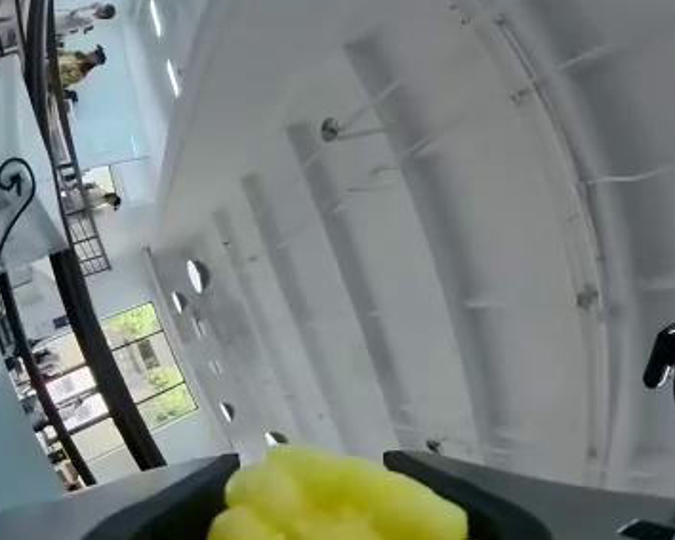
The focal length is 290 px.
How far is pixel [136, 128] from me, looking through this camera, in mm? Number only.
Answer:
4465
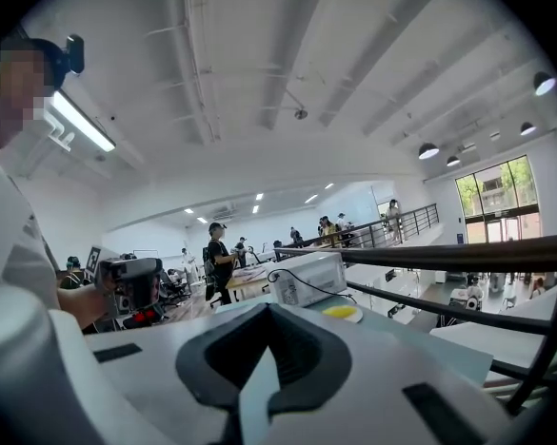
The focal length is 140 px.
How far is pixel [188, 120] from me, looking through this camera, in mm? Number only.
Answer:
1773
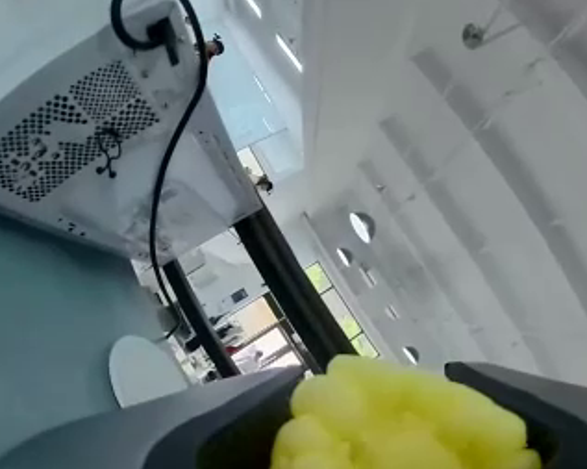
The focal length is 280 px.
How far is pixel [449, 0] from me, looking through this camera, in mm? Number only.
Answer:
1924
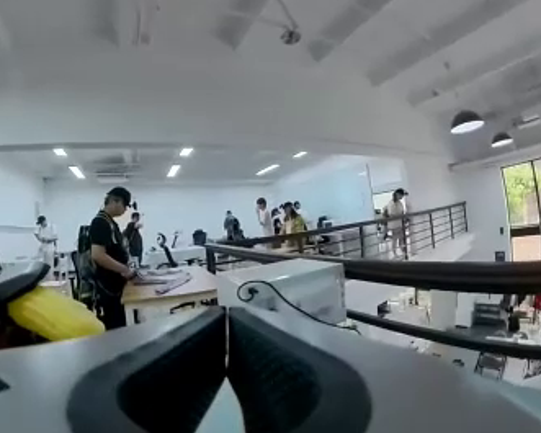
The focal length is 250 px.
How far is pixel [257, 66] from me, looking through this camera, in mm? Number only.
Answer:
2770
